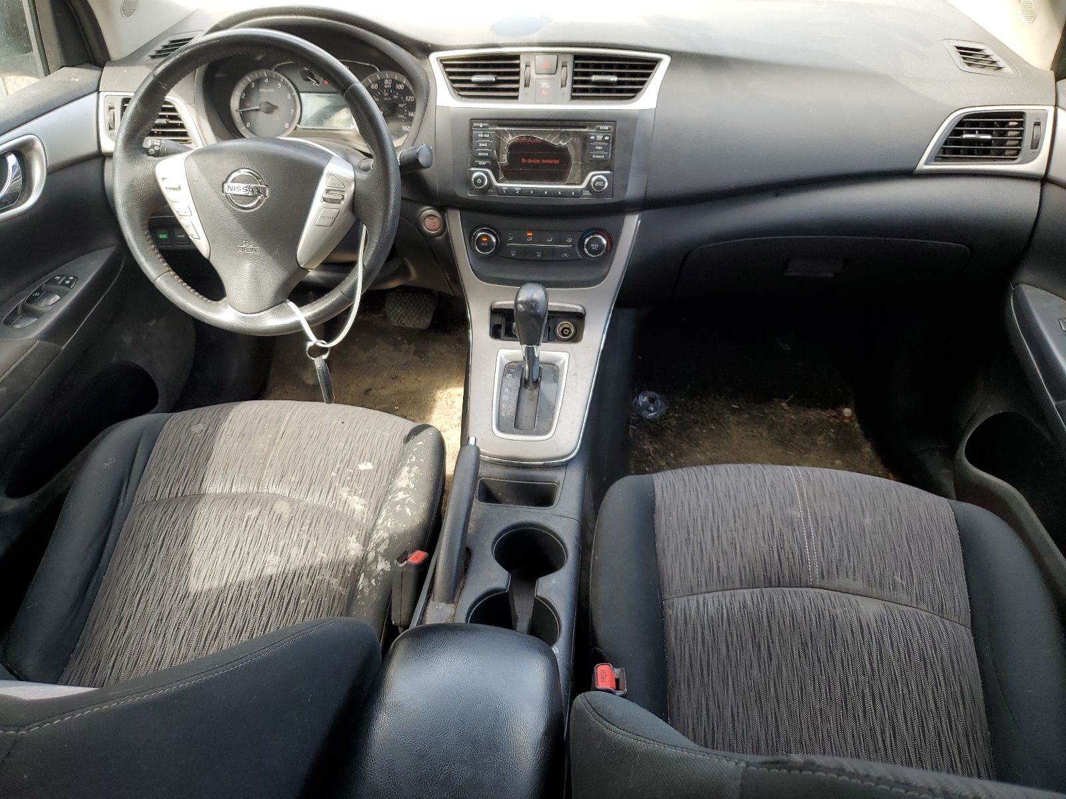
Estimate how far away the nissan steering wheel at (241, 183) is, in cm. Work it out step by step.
Edges: (255, 28), (257, 335)
Real size ~ 39.7 cm
Apparent size = sqrt((257 - 255)**2 + (335 - 28)**2) = 307 px
Focal length ~ 800 px
Depth = focal length * real size / apparent size = 800 * 39.7 / 307 = 103.5 cm
